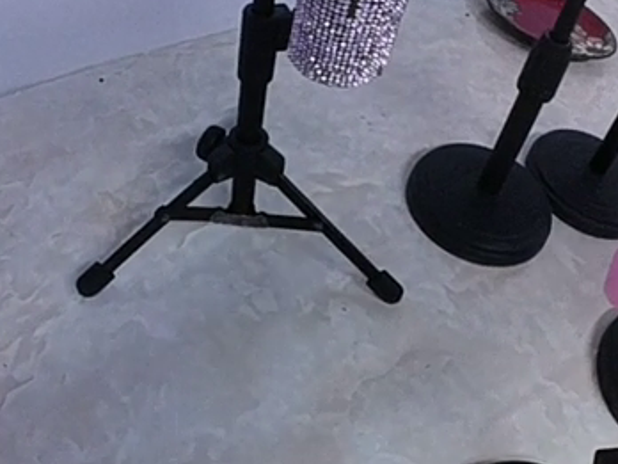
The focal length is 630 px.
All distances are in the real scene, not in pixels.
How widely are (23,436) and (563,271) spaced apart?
0.363 metres

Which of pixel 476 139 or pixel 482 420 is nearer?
pixel 482 420

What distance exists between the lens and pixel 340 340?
36.0 centimetres

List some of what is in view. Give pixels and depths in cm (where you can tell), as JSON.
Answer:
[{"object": "tripod legs", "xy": [237, 192], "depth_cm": 37.5}, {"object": "red dish", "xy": [547, 18]}]

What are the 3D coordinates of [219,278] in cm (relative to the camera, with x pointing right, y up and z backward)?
(-5.4, -2.8, -37.8)

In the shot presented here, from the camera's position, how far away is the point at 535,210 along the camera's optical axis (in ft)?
1.421

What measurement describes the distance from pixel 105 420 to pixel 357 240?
19.6 centimetres

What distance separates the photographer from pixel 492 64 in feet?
1.909

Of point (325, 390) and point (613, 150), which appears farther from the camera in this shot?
point (613, 150)

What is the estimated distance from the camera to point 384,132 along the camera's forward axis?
488 millimetres

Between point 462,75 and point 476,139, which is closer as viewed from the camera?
point 476,139

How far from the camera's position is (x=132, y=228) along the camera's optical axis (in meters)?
0.394

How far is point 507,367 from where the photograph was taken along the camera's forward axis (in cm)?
36.2

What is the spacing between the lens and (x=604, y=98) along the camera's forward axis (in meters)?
0.582

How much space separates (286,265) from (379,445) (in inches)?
4.98

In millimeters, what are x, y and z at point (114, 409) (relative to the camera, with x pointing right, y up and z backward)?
(-104, -92, -314)

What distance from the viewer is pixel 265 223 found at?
15.11 inches

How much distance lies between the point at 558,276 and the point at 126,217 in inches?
11.64
